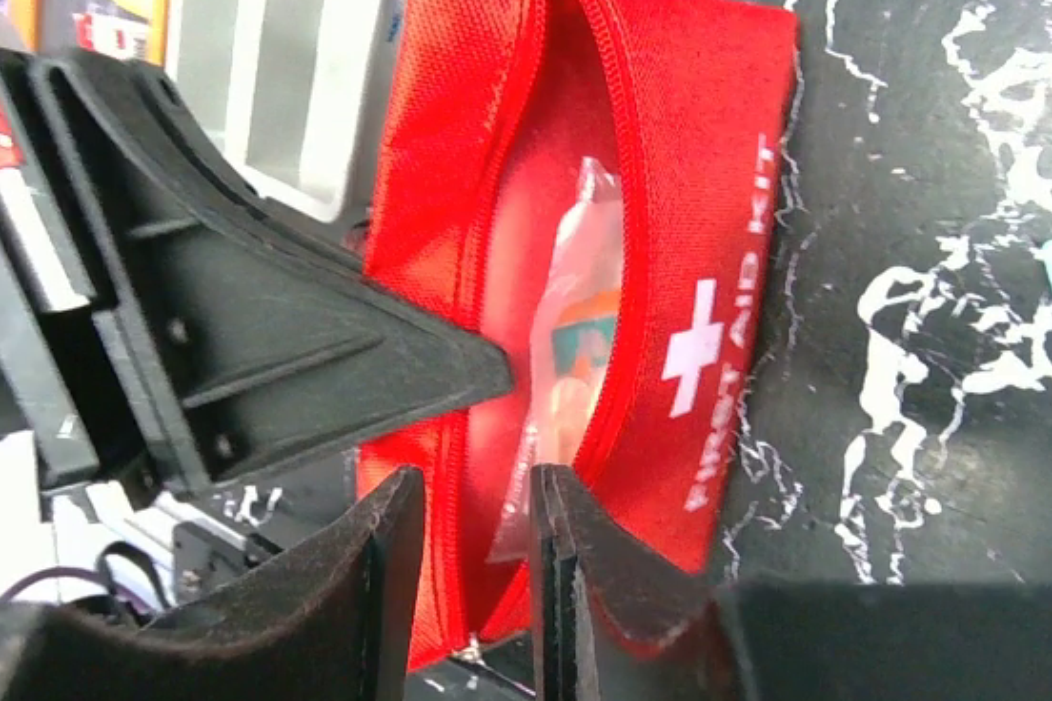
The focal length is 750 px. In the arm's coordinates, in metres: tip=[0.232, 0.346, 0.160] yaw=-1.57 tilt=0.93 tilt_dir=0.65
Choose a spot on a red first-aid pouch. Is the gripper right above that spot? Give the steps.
Red first-aid pouch: at (706, 216)
Where the gripper would land: (592, 436)
Gap right in the picture: about 0.013 m
Gap up in the picture: about 0.054 m
Picture right, in the arm's axes = (cos(yaw), sin(yaw)) = (cos(-1.57), sin(-1.57)) = (0.001, -1.000)
Picture up, in the arm's axes = (-sin(yaw), cos(yaw)) = (1.000, 0.001)
Move = gap right * picture right + gap up * picture up = 0.013 * (0.001, -1.000) + 0.054 * (1.000, 0.001) = (0.054, -0.013) m
Target = tip + move = (0.232, 0.346) + (0.054, -0.013) = (0.286, 0.333) m
Length of the move = sqrt(0.054^2 + (-0.013)^2) = 0.056 m
Lined up (within 0.02 m)? 0.056 >= 0.02, so no
